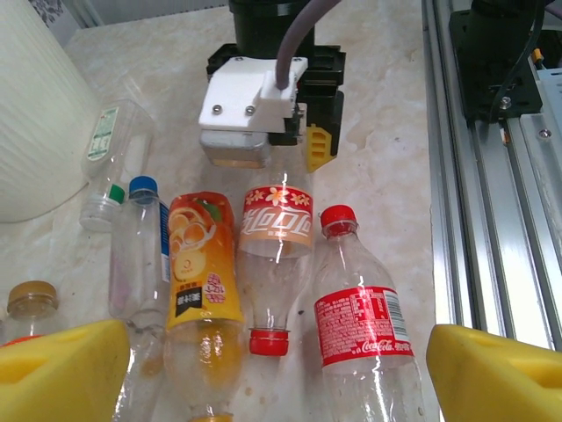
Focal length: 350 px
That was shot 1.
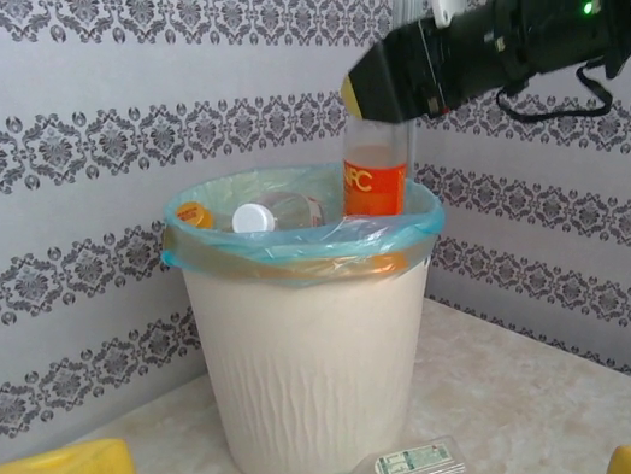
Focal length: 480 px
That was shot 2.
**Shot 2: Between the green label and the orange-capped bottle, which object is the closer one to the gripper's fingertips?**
The orange-capped bottle.

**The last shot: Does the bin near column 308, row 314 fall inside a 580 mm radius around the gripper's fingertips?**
Yep.

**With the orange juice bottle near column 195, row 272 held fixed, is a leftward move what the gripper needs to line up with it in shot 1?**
Yep.

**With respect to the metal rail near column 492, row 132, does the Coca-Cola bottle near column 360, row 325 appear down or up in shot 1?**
Down.

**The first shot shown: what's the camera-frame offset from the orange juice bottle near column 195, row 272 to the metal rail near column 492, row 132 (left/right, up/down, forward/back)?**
Right by 286 mm, up by 130 mm, forward by 79 mm.

